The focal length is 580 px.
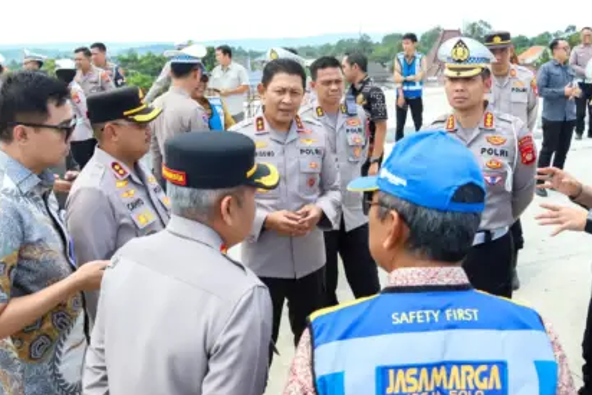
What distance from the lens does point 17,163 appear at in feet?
6.43

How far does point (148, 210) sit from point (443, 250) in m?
1.51

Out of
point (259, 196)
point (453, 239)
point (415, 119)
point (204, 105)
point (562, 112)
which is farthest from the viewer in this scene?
point (415, 119)

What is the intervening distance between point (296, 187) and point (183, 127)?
1.59 metres

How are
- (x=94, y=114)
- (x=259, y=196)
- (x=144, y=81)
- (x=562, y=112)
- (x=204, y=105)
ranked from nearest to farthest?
(x=94, y=114) → (x=259, y=196) → (x=204, y=105) → (x=562, y=112) → (x=144, y=81)

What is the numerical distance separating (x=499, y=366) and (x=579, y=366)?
2.95m

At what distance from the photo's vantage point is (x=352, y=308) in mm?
1110

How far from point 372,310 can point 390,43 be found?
80.7 feet

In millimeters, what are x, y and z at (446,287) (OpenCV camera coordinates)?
(292, 176, 1136)

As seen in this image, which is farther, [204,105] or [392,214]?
[204,105]

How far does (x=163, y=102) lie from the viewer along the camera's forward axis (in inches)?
180

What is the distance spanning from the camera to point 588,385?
3.09m

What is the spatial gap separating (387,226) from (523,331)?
0.33m

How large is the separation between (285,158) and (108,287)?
1768 mm

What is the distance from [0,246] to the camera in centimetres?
178

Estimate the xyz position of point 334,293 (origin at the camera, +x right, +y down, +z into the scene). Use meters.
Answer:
(0.27, 0.68, 4.18)

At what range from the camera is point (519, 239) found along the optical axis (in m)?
5.13

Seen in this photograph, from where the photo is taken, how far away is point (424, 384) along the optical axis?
1046mm

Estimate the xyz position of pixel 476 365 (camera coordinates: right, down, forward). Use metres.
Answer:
(0.33, 0.30, 1.06)

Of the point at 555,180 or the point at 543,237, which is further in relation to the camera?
the point at 543,237

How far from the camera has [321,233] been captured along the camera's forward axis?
324 centimetres

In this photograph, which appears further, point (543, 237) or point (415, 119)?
point (415, 119)

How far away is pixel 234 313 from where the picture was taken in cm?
134
